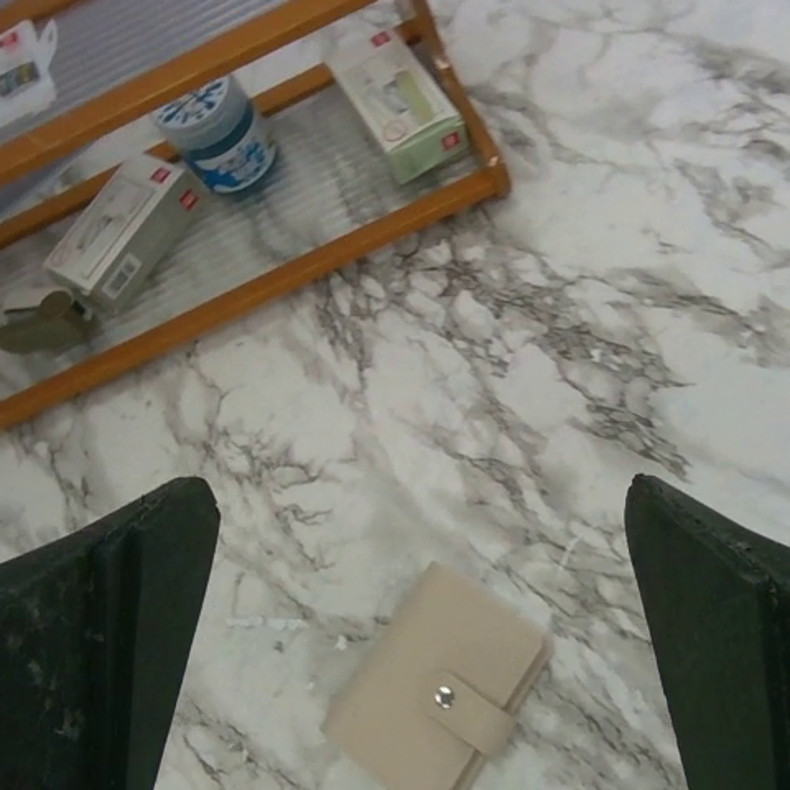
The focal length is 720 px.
1. How wide is the small box seen at (x=415, y=124), so I know how far to open the claw?
[A] 3 cm
[B] 1 cm
[C] 12 cm
[D] 6 cm
[D] 6 cm
2. Which one is closer to the lens, the blue tin or the card holder, in this image?
[A] the blue tin
[B] the card holder
[B] the card holder
